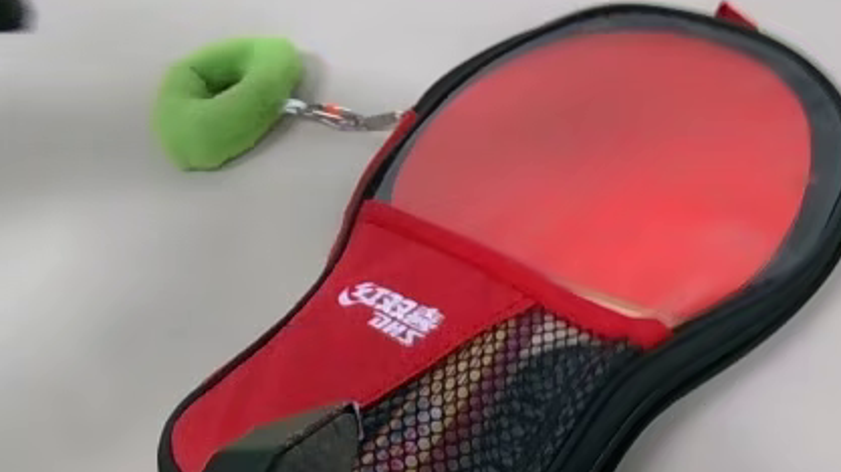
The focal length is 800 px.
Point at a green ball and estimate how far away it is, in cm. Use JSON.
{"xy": [228, 95], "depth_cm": 33.3}
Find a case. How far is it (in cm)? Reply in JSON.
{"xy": [563, 257], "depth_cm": 26.3}
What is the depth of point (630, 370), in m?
0.236
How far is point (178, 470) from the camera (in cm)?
22.9
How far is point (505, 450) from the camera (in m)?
0.223
